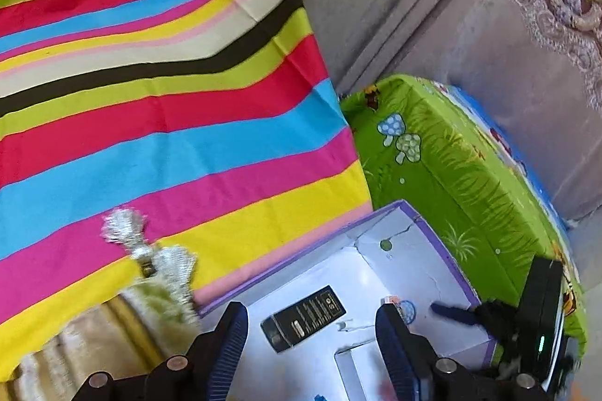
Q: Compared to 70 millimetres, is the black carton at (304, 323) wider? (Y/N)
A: N.
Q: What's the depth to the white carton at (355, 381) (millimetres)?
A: The depth is 285 millimetres.
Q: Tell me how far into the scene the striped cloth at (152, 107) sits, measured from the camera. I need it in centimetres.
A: I'd say 24.4 centimetres.
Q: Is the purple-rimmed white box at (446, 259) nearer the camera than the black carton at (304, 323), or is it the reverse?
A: The black carton is nearer.
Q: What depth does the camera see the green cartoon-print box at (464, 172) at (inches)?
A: I'd estimate 17.0 inches.
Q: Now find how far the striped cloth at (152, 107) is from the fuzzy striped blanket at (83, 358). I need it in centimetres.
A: I get 25.2 centimetres.
